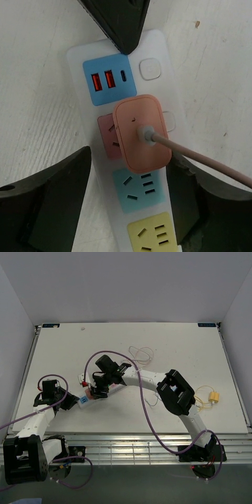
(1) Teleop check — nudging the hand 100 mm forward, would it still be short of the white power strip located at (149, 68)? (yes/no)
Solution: No
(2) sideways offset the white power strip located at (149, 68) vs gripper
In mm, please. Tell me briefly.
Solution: 16 mm right or so.
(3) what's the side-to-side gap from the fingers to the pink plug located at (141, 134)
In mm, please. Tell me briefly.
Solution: My estimate is 9 mm right.
